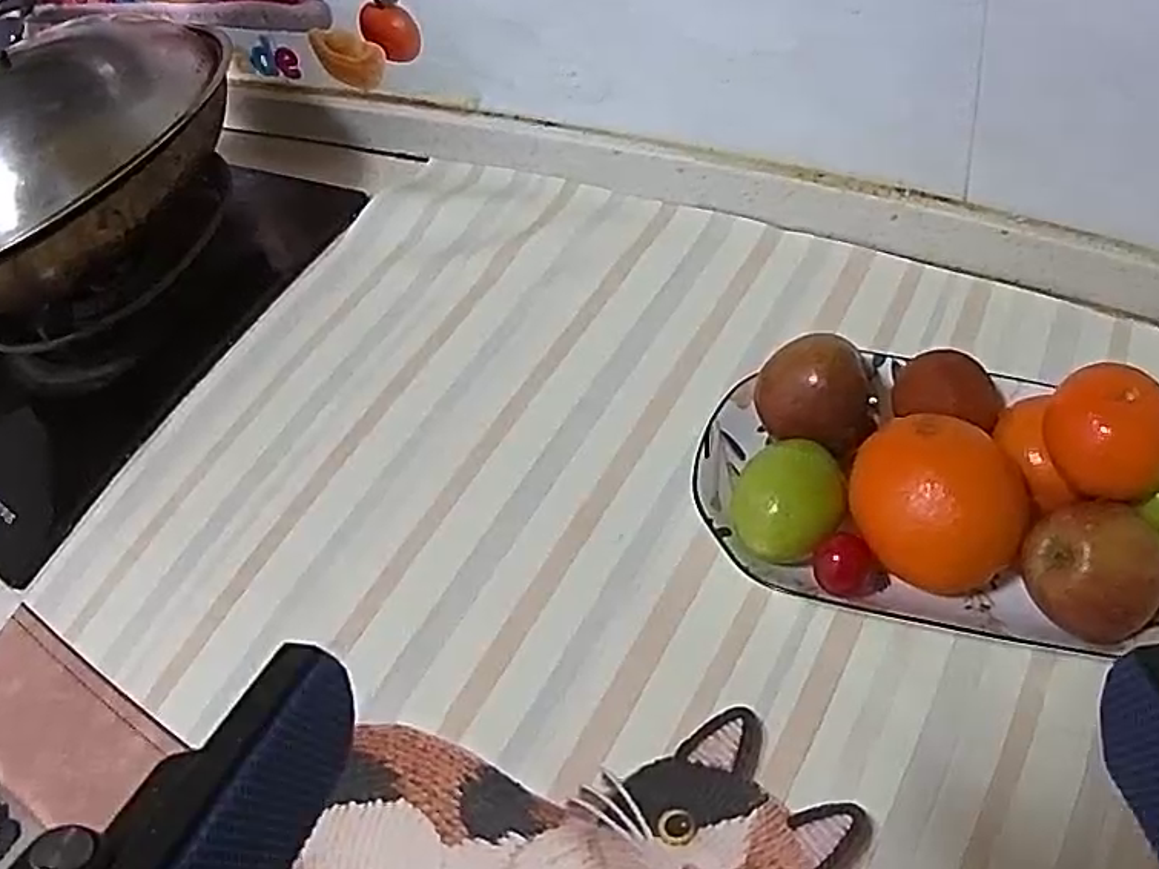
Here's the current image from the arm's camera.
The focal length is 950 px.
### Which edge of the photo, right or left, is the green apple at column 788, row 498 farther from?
left

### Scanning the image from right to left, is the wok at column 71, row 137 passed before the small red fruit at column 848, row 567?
no

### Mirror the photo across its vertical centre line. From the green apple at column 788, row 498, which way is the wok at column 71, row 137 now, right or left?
right

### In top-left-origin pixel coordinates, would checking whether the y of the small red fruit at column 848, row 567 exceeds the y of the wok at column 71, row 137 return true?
yes

